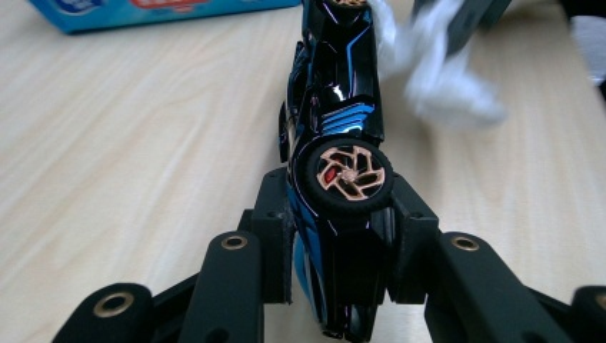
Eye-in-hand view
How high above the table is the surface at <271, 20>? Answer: 0.0 cm.
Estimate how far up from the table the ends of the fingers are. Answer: 3.1 cm.
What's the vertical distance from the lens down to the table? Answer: 12.8 cm.
